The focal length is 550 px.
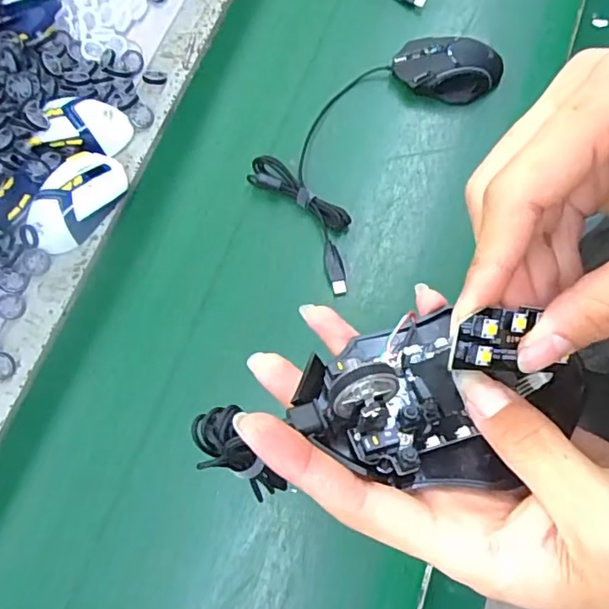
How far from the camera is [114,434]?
1.676 ft

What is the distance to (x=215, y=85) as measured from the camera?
62.1 centimetres

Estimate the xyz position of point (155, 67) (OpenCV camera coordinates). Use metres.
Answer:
(-0.170, -0.270, 0.626)

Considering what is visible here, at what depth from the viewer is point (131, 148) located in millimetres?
599

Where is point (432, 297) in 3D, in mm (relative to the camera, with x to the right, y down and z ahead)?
(56, -3, 242)

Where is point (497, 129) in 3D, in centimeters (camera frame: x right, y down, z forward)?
(21.0, -18.9, 59.6)

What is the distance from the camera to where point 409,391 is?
0.686ft

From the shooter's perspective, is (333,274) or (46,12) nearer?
(333,274)

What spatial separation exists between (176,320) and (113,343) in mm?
64

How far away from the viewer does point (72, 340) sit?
534mm

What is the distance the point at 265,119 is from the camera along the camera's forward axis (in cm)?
61.3

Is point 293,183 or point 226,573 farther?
point 293,183

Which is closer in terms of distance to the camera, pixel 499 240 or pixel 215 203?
pixel 499 240

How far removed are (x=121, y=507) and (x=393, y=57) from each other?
21.64 inches

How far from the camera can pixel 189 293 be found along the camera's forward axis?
0.567 metres

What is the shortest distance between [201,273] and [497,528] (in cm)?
44.6

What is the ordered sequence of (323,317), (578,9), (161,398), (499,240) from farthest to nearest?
1. (578,9)
2. (161,398)
3. (323,317)
4. (499,240)

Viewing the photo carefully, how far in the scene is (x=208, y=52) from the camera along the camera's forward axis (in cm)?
63.8

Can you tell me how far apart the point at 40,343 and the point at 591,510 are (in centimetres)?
50.5

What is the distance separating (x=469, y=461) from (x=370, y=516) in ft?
0.148

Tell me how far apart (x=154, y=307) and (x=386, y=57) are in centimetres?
38.8

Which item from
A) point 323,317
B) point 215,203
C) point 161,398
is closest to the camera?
point 323,317

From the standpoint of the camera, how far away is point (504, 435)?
0.183 meters
